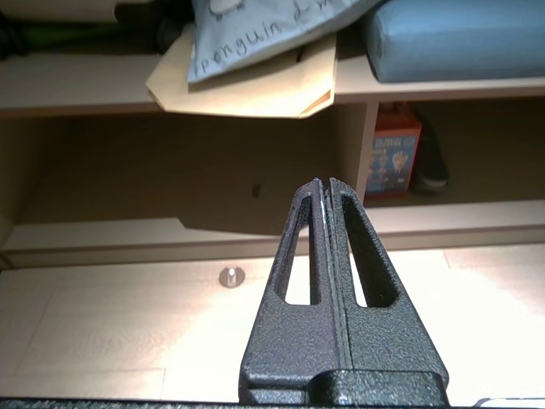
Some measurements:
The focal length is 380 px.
> From this vantage point, how far off is pixel (300, 50)?
[A] 120 cm
[B] 37 cm
[C] 67 cm
C
> From this vantage point, how far off is pixel (74, 288)?
[A] 89 cm
[B] 60 cm
A
> From this vantage point, how far off is pixel (189, 60)?
[A] 36 cm
[B] 66 cm
B
> From this vantage point, how far off is pixel (106, 299)?
[A] 161 cm
[B] 297 cm
[C] 87 cm
[D] 47 cm
C
> From this vantage point, how far off is pixel (181, 172)?
[A] 170 cm
[B] 36 cm
[C] 61 cm
[D] 102 cm
D
> From this vantage point, how far off is pixel (241, 332)?
[A] 126 cm
[B] 78 cm
B
> Depth estimate for pixel (144, 17), please.
[A] 66 cm
[B] 34 cm
[C] 129 cm
A
